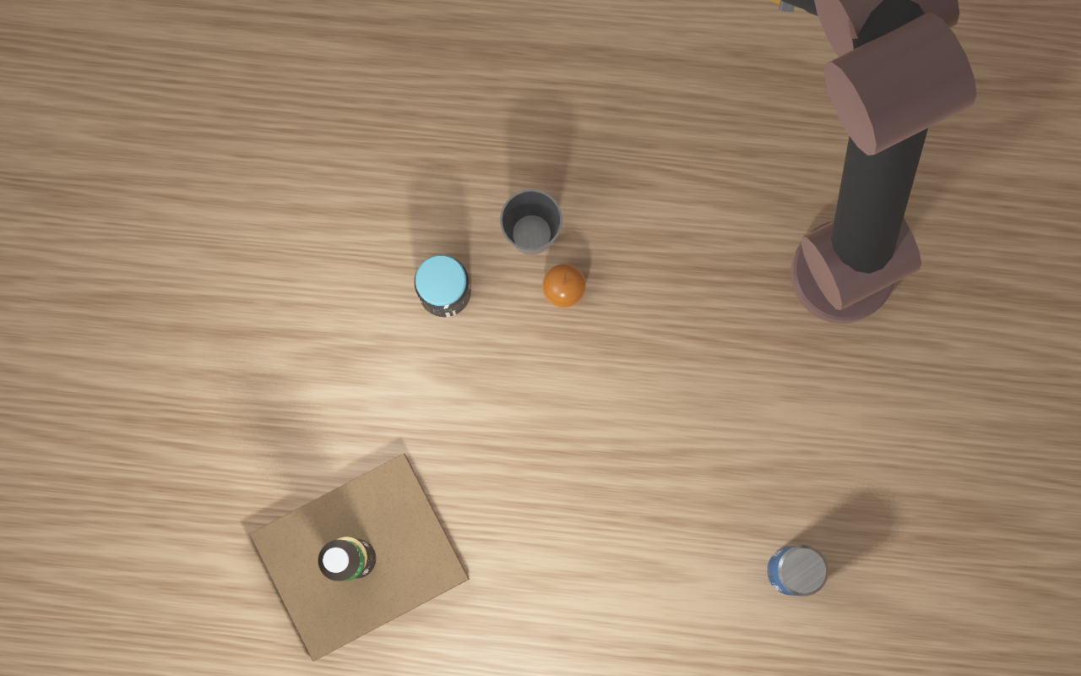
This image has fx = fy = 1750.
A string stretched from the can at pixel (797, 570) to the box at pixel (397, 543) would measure 0.5 m.
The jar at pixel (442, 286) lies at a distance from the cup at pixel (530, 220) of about 0.2 m.
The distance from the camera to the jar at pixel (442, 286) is 2.4 m.
